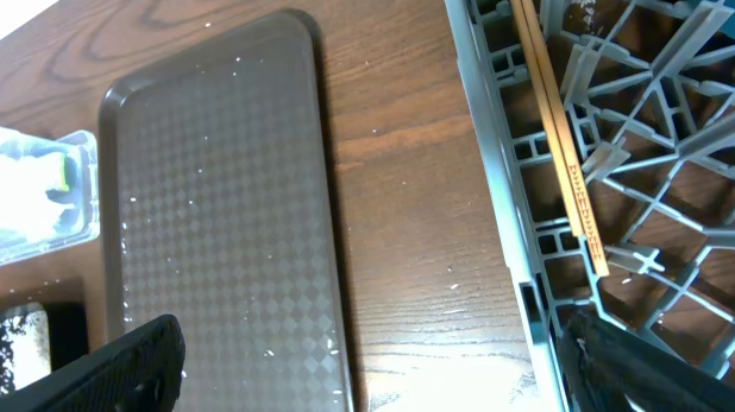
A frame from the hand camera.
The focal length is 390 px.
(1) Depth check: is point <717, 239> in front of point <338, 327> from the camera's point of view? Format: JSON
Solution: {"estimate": true}
